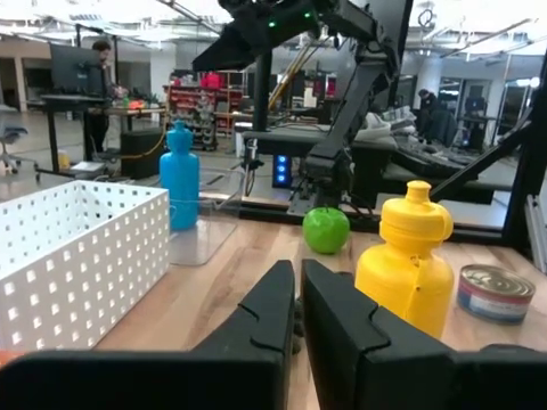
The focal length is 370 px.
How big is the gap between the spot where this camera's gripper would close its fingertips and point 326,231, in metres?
0.510

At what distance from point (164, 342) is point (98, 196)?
9.83 inches

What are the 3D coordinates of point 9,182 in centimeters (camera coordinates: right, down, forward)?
(-292.9, -24.6, 398.8)

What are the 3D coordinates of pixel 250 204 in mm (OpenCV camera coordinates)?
(-53, -1, 836)

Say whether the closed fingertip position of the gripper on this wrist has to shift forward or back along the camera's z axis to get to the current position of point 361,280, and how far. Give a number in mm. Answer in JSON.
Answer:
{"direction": "forward", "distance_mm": 180}

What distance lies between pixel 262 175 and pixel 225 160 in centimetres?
401.1

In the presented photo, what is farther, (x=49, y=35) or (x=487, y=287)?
(x=49, y=35)

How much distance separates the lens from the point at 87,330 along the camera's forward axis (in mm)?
346

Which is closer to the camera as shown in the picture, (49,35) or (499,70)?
(499,70)

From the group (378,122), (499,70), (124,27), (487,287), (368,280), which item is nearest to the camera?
(368,280)

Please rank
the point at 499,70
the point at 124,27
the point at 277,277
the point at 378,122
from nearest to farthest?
the point at 277,277
the point at 378,122
the point at 499,70
the point at 124,27

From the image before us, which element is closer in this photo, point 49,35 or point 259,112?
point 259,112

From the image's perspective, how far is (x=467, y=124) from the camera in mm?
4606

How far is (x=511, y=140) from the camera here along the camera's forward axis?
680 millimetres

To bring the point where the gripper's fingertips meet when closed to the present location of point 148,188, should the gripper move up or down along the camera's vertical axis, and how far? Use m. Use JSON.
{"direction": "up", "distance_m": 0.043}

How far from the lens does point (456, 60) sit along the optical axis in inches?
176.34

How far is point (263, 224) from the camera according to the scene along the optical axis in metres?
0.761

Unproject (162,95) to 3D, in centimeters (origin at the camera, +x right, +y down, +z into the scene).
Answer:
(-151.5, -149.6, 499.2)

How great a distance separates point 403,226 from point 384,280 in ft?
0.139

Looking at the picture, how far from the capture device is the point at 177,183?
669mm

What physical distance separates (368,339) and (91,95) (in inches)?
186.91

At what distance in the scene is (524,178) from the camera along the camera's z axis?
27.13 inches

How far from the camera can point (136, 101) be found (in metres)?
4.780

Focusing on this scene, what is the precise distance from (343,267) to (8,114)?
5.876 m

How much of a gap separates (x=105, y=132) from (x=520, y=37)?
16.881 feet

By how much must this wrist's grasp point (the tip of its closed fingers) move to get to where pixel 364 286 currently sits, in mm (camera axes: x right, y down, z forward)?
(62, 43, 176)

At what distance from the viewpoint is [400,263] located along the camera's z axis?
0.270 m
